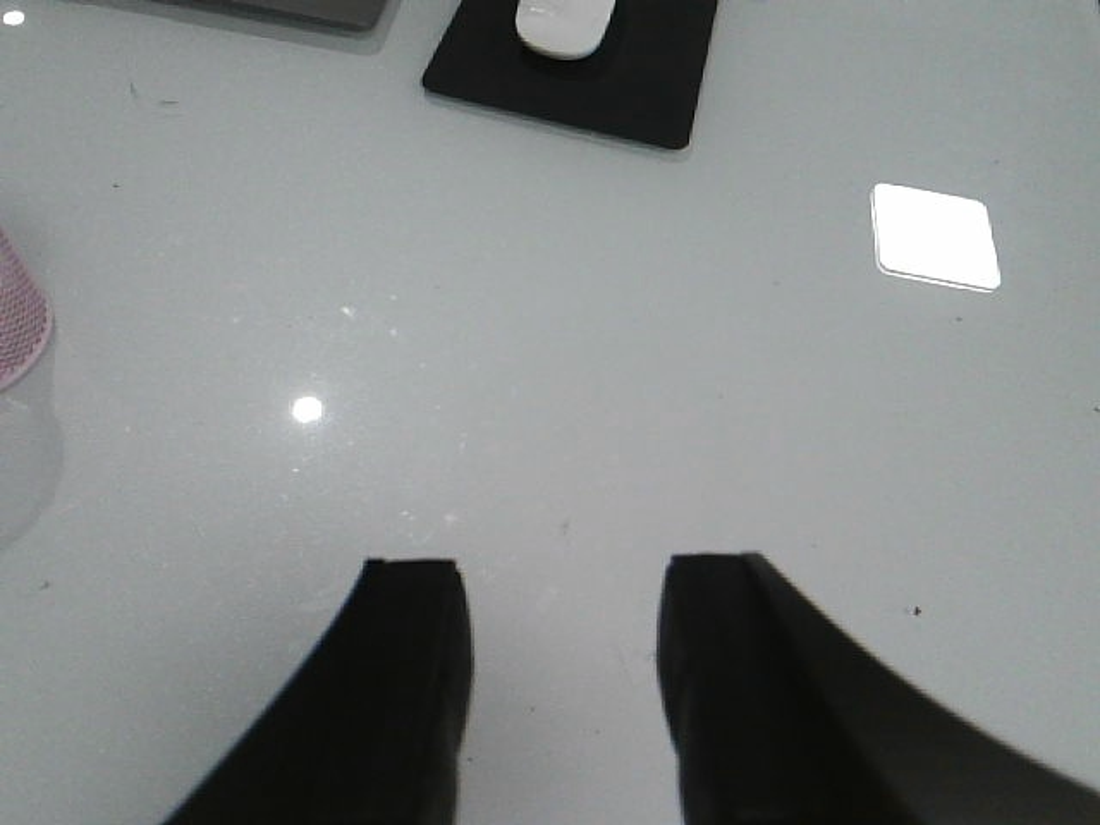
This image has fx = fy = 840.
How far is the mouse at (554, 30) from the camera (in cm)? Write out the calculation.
Real size ≈ 5.5 cm
Endpoints: (516, 30), (605, 30)
Size in the image = 605 − 516 = 89 px
Depth = focal length × real size / size in the image = 840 × 5.5 / 89 = 51.9 cm
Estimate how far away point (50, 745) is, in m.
0.292
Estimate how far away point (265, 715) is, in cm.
8.0
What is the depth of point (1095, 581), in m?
0.371
